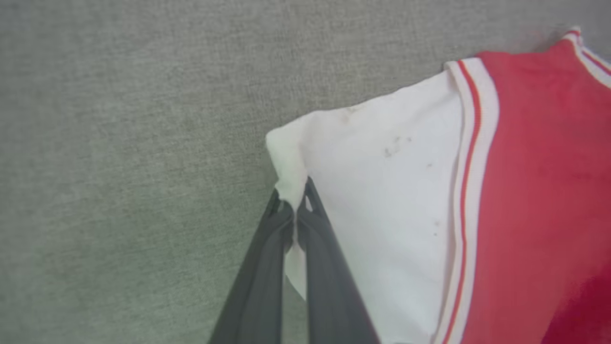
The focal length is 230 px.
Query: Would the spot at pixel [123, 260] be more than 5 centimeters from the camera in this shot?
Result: Yep
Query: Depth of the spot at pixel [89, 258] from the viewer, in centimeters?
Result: I'd say 9.9 centimeters.
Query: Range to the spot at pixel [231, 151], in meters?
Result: I'd say 0.106 meters.
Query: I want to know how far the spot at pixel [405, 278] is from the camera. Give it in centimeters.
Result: 12.3 centimeters from the camera.
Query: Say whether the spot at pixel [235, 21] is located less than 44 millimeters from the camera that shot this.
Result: Nope
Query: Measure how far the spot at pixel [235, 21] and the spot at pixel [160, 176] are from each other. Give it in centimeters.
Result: Approximately 7.8 centimeters.
